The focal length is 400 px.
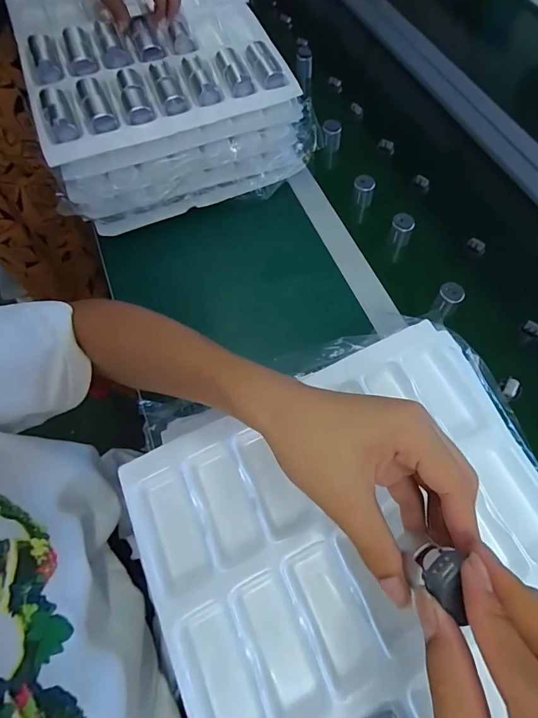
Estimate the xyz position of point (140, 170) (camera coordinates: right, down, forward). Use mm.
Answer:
(-163, -248, 528)

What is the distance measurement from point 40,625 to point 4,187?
24.17 inches

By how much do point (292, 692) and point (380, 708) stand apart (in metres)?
0.063

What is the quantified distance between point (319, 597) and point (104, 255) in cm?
50.7

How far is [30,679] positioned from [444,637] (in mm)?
242

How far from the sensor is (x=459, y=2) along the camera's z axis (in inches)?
42.63

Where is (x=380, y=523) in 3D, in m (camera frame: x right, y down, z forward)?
(0.060, 0.085, 0.213)

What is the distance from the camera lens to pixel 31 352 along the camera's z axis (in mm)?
332

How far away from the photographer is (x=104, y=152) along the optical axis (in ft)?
1.602

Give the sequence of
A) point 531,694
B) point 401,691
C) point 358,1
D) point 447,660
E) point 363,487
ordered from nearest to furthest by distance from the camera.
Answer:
point 531,694, point 447,660, point 363,487, point 401,691, point 358,1

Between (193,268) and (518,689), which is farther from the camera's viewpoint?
(193,268)

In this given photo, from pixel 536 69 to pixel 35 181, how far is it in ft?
5.330

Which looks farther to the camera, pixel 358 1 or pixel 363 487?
pixel 358 1

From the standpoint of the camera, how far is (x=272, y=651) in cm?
32.2

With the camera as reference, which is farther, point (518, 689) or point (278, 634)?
point (278, 634)

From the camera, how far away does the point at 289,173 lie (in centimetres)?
59.6

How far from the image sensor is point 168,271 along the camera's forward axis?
23.99 inches

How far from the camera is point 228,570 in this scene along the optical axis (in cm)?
33.0

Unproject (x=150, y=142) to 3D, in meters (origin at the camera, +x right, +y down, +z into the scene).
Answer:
(-0.142, -0.269, 0.495)

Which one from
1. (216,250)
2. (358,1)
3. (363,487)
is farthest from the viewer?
(358,1)

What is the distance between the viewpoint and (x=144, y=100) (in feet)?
1.674

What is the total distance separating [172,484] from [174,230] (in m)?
0.377

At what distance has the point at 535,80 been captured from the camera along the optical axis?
130.1 cm
